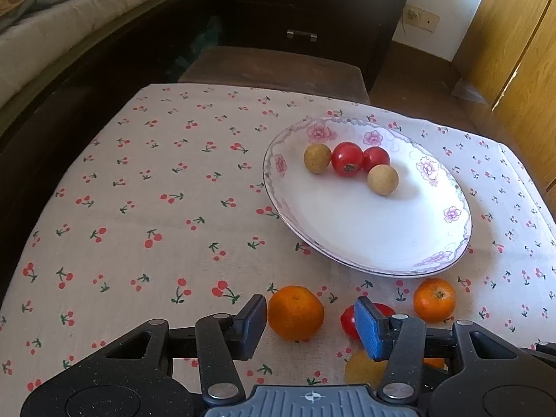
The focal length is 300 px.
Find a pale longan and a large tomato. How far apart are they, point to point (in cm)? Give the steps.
Pale longan: at (316, 155), depth ≈ 25.5 cm
Large tomato: at (347, 156), depth ≈ 25.9 cm
Difference across the image ≈ 2.8 cm
Depth difference = 25.9 - 25.5 = 0.4 cm
Straight-line distance = √(difference across the image² + depth difference²) = √(2.8² + 0.4²) = 2.8 cm
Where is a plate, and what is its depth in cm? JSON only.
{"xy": [416, 232], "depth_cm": 25.3}
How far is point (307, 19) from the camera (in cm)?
72.6
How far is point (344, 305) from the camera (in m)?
0.207
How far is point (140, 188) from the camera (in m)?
0.223
